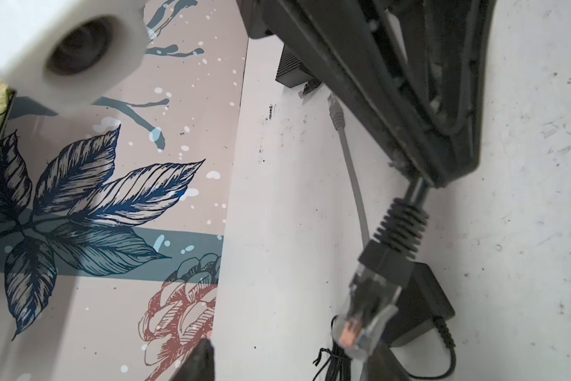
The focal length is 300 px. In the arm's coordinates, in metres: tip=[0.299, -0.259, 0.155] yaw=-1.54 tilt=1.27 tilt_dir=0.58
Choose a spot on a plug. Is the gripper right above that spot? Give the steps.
Plug: pixel (368, 307)
Spot straight below the gripper: (510, 347)
Error right in the image ≈ 0.028 m (as if seen from straight overhead; perspective puts the point's pixel left of the landing spot)
Error up in the image ≈ 0.010 m
Image right, in the arm's axes = (cos(yaw), sin(yaw)) = (cos(-1.54), sin(-1.54)) = (0.031, -1.000)
Image up, in the arm's axes = (-sin(yaw), cos(yaw)) = (1.000, 0.031)
Move = error right × image right + error up × image up = 0.028 × (0.031, -1.000) + 0.010 × (1.000, 0.031) = (0.011, -0.028) m
Goal = tip + move = (0.299, -0.259) + (0.011, -0.028) = (0.310, -0.287) m
Distance to move = √(0.011² + (-0.028)²) = 0.030 m
Lined up (within 0.02 m)? 0.030 ≥ 0.02, so no
